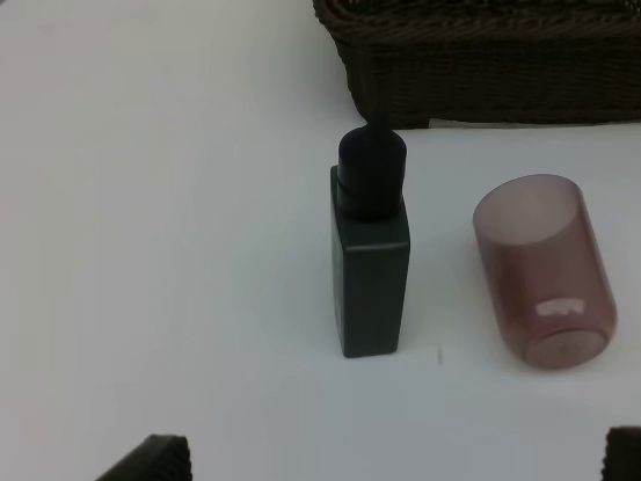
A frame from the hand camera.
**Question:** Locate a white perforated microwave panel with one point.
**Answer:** White perforated microwave panel not visible

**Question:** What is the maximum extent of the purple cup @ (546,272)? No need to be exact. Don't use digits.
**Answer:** One hundred thirteen millimetres

